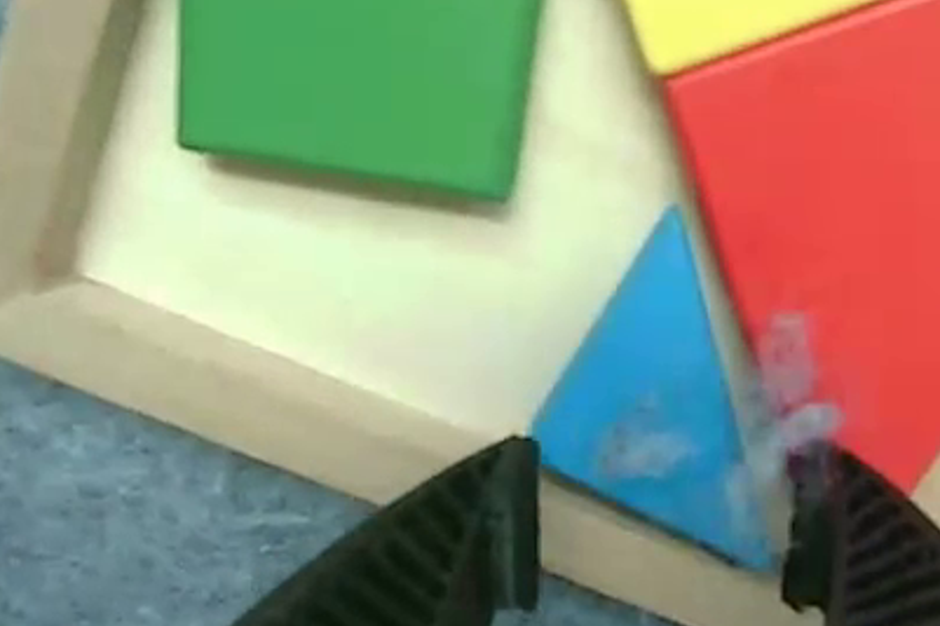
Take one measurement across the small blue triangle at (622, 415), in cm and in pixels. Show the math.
Actual size: about 2.4 cm
Edge pixels: (537, 439), (729, 387)
Size in the image = sqrt((729 - 537)^2 + (439 - 387)^2) = 199 px
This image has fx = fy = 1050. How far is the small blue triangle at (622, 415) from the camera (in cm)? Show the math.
Distance from the camera = focal length * actual size / size in the image = 1050 * 2.4 / 199 = 12.7 cm
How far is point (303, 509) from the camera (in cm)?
13.7
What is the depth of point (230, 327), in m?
0.126
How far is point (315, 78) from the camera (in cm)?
10.7
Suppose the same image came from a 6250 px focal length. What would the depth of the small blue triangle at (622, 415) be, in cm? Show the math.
Distance from the camera = focal length * actual size / size in the image = 6250 * 2.4 / 199 = 75.4 cm
